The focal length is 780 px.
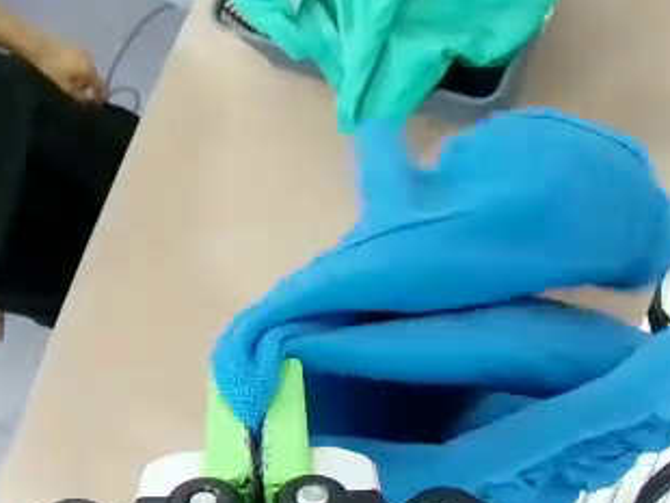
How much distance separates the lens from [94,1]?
203.7 cm

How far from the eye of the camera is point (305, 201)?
82.2 centimetres

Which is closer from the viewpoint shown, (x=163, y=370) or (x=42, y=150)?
(x=163, y=370)

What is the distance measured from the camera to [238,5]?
732 millimetres

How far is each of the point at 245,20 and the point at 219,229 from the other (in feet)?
0.759

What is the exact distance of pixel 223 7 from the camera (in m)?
0.745

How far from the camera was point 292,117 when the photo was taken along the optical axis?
0.836 metres

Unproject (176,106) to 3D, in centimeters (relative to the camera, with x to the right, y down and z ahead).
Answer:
(-18.3, -16.6, 87.8)

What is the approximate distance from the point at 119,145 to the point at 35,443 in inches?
18.76

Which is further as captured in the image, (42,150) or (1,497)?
(42,150)

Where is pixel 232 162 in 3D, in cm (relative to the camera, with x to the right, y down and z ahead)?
(-11.2, -9.7, 85.0)

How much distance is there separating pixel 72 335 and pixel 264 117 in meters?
0.338

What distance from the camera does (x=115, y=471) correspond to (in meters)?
0.841

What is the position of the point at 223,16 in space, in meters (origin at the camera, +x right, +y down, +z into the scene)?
(-0.109, -0.232, 0.745)

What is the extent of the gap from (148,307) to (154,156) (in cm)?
17.3

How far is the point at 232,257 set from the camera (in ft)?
2.743

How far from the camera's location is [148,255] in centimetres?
86.4

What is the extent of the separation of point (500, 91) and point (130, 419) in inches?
20.78

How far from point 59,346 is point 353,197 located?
389 mm

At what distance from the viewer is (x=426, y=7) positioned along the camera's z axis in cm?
60.7
